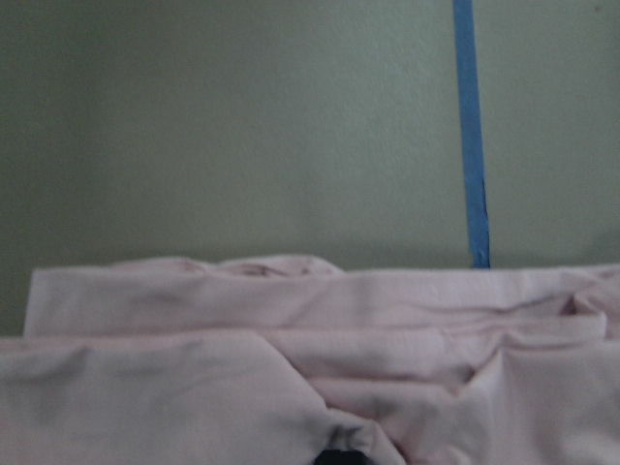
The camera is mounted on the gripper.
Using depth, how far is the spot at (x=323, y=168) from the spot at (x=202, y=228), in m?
0.054
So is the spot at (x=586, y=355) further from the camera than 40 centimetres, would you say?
no
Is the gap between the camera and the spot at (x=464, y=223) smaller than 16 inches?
yes
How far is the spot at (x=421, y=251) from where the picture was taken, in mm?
186
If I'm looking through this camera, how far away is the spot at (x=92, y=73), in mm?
176
